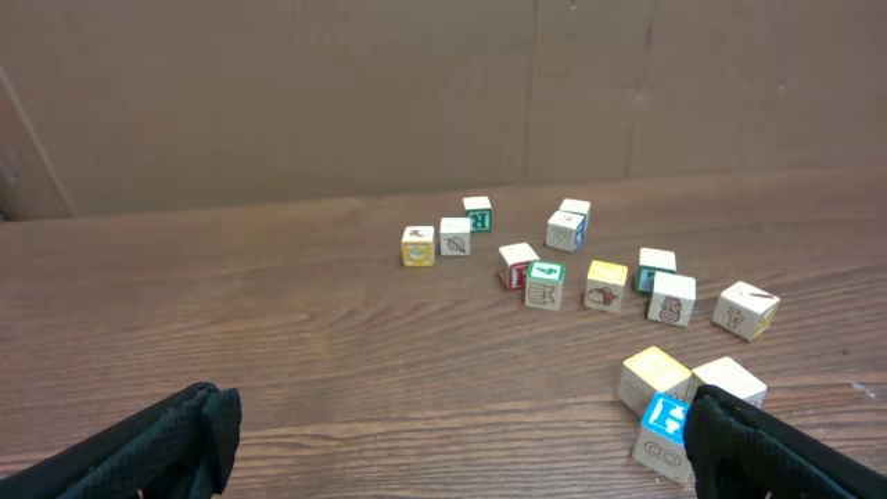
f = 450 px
Question: What gripper opening do I need for the yellow cube located at <607, 275> (cm)? Just the number.
Answer: 3.0

